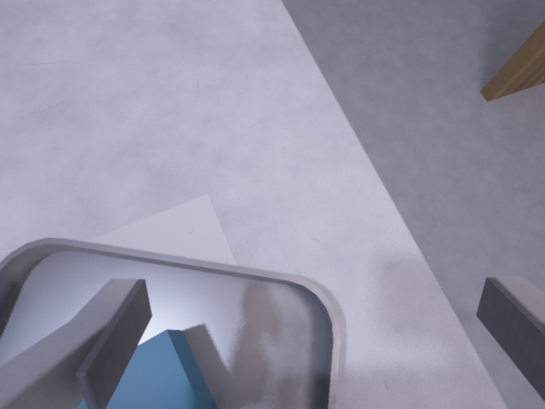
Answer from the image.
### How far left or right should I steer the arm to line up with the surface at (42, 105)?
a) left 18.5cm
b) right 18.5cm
a) left 18.5cm

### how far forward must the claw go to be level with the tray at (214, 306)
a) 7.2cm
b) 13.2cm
a) 7.2cm

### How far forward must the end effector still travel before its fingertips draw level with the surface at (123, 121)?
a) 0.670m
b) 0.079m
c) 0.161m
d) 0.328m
c) 0.161m

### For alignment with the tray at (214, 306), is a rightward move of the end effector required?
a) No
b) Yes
a) No

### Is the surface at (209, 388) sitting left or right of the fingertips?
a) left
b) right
a) left

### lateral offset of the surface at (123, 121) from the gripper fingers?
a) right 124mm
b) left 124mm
b) left 124mm

